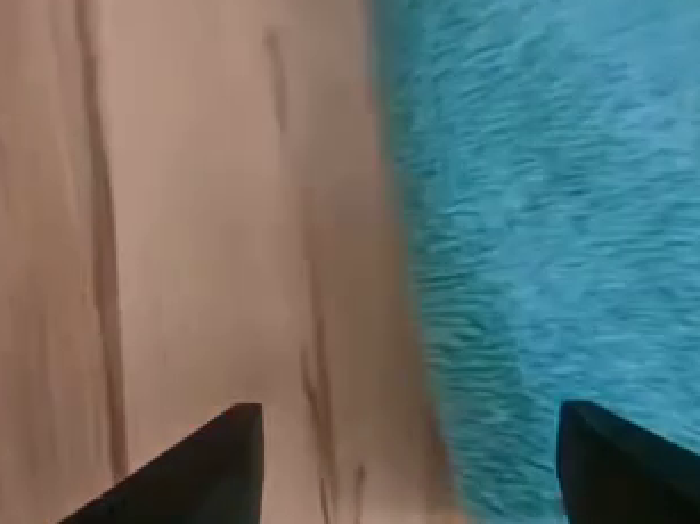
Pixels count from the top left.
From the camera's point of view, is pixel (92,506) or pixel (60,388) farther away?
pixel (60,388)
How long would a straight line from pixel (635,5) to pixel (666,89) be (m)? Digits only.
0.016
How far off is pixel (635,5) from whoever took this picture (m)? Digits only.
0.136
Pixel (660,117) — depth (m)? Digits only.
0.135
Distance from pixel (635,124) to pixel (55,208) (m)? Digits only.
0.106
Give the depth of pixel (635,124) relative to the camera. Report lengths in m. Digits only.
0.134
Let me know the depth of pixel (55,208). Report lengths in m. Digits only.
0.135
